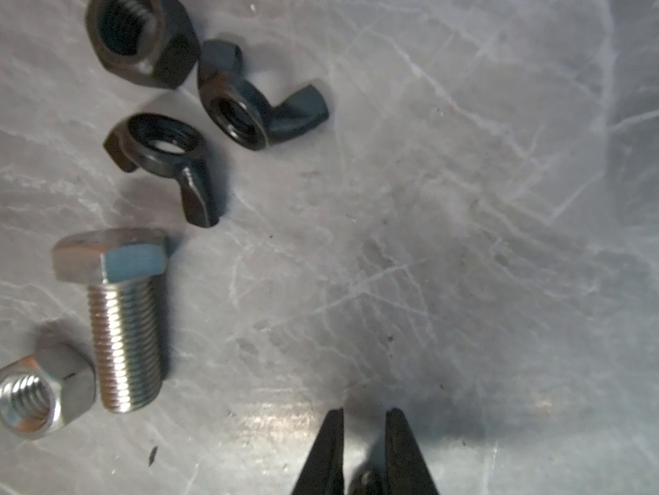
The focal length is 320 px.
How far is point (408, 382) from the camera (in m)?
0.101
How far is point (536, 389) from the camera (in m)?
0.098
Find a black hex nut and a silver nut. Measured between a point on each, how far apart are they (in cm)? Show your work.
Black hex nut: pixel (136, 19), depth ≈ 9.0 cm
Silver nut: pixel (44, 393), depth ≈ 10.2 cm
Offset across the image ≈ 11.0 cm
Depth offset = 10.2 - 9.0 = 1.2 cm
Total distance = sqrt(offset across the image^2 + depth offset^2) = sqrt(11.0^2 + 1.2^2) = 11.1 cm
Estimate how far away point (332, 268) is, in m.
0.100
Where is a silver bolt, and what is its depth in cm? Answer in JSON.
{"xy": [114, 259], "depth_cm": 8.2}
